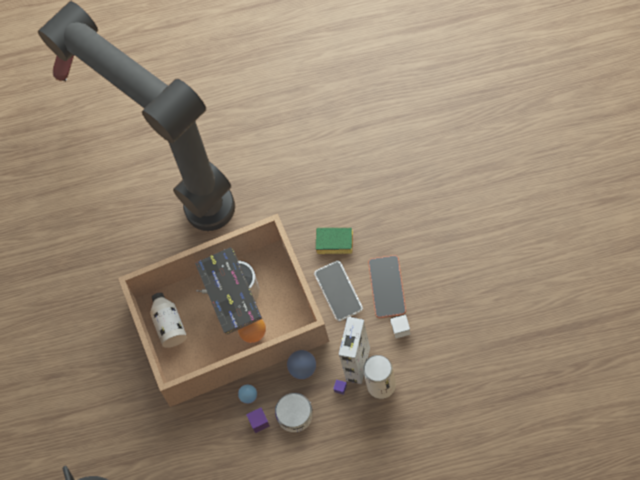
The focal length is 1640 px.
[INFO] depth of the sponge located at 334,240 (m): 3.90
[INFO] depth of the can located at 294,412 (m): 3.74
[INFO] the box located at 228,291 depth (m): 3.77
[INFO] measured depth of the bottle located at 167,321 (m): 3.83
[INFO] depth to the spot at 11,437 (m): 3.82
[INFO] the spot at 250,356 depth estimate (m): 3.73
